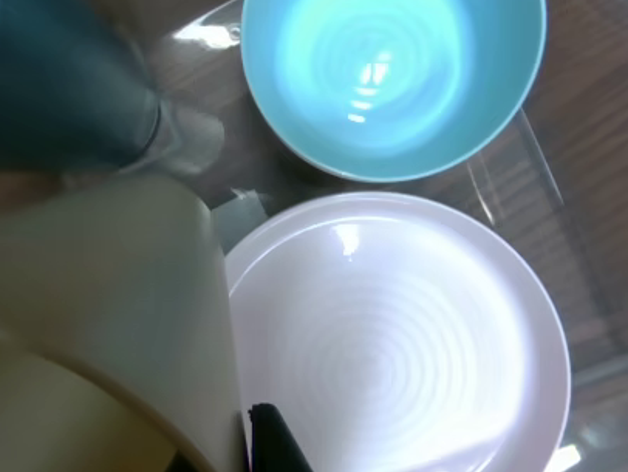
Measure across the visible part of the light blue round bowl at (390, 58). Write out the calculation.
Actual span ≈ 11.5 cm
Opposite edges: (245, 73), (535, 73)
Apparent span = 535 - 245 = 290 px
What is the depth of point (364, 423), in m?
0.26
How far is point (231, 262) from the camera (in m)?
0.25
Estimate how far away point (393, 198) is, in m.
0.24
